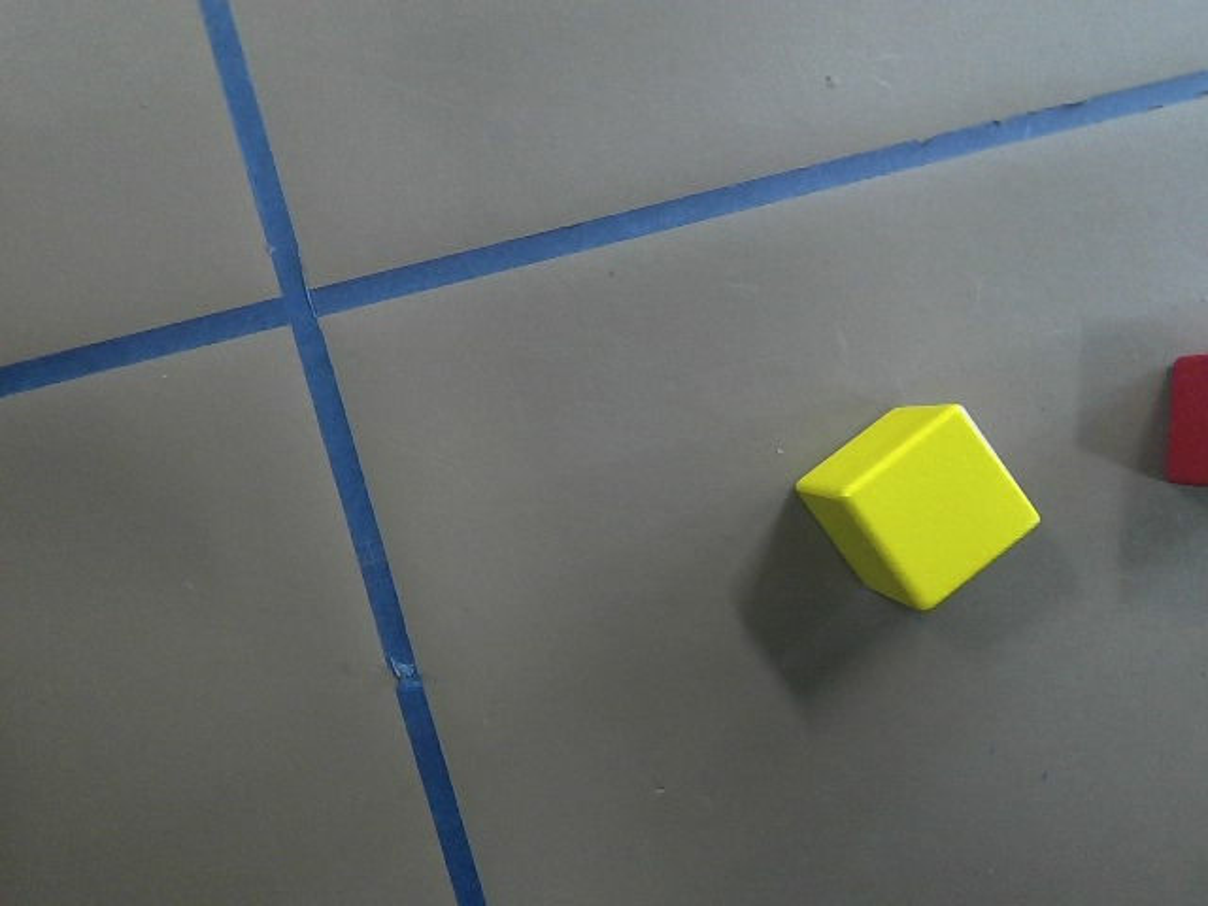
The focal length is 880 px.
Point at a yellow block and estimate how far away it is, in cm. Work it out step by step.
Position in the image: (916, 501)
Endpoints: (865, 432), (973, 575)
Apparent span = √((973 - 865)² + (575 - 432)²) = 179 px
True span ≈ 6.1 cm
Depth = focal length × true span / apparent span = 880 × 6.1 / 179 = 30.0 cm
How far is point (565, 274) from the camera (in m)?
0.312
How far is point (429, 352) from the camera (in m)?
0.308
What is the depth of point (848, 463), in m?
0.301
